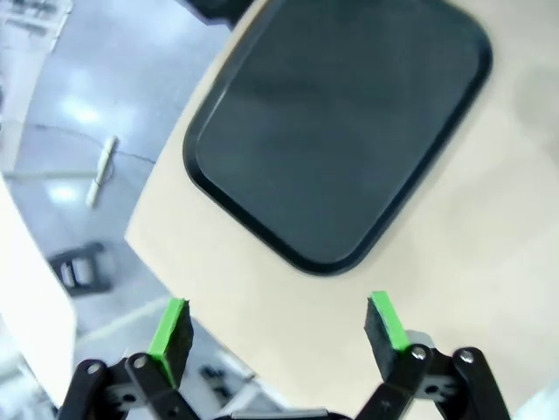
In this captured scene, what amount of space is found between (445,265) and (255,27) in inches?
13.92

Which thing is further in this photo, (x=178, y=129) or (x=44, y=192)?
(x=44, y=192)

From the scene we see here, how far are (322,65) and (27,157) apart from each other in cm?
314.1

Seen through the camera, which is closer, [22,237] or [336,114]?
[336,114]

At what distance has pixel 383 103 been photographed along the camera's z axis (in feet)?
0.995

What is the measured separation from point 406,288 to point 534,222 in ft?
0.525

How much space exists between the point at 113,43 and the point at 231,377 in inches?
85.97

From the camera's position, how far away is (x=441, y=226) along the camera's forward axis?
0.964ft

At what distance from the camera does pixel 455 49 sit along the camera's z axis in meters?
0.265

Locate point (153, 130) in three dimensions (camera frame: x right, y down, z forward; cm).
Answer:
(-67.4, -46.1, 157.4)

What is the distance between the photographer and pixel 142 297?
1734 millimetres

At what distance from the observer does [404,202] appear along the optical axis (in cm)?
29.6

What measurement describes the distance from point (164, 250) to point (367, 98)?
0.340 m

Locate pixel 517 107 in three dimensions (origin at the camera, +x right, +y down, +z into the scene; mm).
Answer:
(249, -114, 247)

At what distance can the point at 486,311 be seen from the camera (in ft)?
0.915

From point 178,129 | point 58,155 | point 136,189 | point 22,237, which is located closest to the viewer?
point 178,129

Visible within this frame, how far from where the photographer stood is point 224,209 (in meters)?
0.376

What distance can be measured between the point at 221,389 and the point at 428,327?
1.606 m

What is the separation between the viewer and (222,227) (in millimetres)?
397

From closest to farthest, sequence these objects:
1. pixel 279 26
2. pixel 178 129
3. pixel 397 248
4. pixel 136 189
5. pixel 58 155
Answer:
pixel 397 248 → pixel 279 26 → pixel 178 129 → pixel 136 189 → pixel 58 155

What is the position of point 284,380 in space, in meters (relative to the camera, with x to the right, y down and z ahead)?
(0.008, 0.220, 0.387)

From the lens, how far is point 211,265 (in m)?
0.409

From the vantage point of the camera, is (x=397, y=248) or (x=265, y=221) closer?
(x=397, y=248)
